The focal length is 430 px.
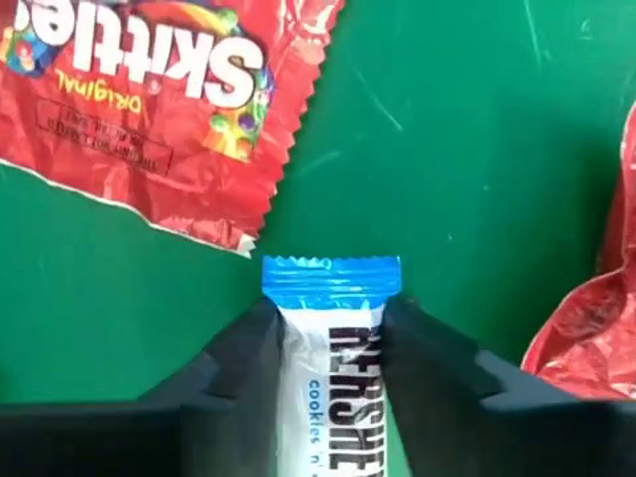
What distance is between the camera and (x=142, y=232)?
10.2 centimetres

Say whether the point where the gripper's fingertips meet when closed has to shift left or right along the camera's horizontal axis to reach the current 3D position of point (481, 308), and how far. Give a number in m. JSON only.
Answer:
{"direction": "right", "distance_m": 0.035}

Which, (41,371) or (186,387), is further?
(41,371)

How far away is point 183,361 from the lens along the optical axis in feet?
0.354

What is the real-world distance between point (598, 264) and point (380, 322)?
5.3cm

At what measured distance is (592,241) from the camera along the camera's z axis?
4.06 inches

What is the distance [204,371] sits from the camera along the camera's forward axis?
6.6 cm

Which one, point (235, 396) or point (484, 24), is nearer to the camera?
point (235, 396)

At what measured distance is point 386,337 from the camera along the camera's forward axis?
0.095 m

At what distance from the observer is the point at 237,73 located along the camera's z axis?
0.296 ft

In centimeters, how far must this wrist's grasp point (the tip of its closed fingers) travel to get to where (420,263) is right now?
2.5

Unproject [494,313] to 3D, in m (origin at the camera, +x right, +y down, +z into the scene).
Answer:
(0.042, 0.018, 0.106)

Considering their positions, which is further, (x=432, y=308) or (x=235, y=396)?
(x=432, y=308)

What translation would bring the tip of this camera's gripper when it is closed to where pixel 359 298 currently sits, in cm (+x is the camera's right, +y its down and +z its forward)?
(0.5, -0.5, -1.4)

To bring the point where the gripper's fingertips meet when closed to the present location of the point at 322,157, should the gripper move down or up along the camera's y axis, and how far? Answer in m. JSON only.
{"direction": "up", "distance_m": 0.037}

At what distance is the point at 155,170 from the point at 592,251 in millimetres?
103

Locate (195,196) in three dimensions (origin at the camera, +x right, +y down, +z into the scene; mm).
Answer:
(-28, -10, 97)

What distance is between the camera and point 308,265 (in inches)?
3.93

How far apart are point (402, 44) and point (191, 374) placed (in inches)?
3.18

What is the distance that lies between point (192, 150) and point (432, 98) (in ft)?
0.180

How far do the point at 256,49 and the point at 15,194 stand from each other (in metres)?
0.069

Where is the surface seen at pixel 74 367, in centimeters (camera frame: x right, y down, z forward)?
(-6.3, 3.4, 10.8)

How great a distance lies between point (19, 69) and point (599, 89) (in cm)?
12.8

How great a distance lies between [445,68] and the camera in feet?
0.319

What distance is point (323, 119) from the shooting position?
99 millimetres
